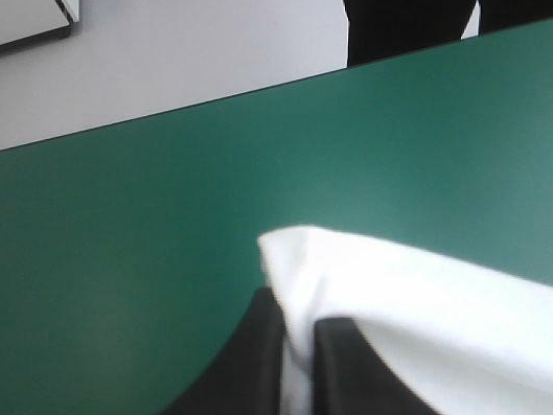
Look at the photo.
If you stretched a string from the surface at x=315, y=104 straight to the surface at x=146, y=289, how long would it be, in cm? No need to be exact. Close to 16 cm.
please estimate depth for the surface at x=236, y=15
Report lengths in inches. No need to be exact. That's 70 in.
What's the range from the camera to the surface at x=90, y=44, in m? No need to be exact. It's about 1.85 m away.
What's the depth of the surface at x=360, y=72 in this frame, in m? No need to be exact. 0.36 m.
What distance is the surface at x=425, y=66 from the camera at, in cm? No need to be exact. Maybe 35 cm.
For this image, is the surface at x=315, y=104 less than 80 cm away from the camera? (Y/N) Y
